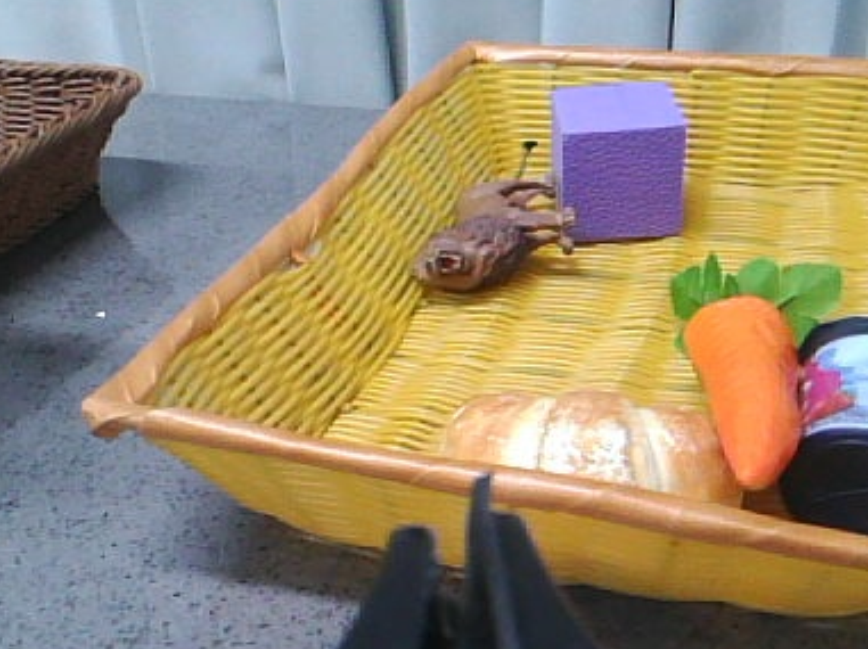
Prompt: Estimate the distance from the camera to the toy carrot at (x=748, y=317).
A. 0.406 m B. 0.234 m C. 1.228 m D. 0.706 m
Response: A.

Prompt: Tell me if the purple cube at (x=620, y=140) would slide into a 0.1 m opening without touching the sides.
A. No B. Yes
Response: B.

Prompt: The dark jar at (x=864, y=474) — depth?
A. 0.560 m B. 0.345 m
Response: B.

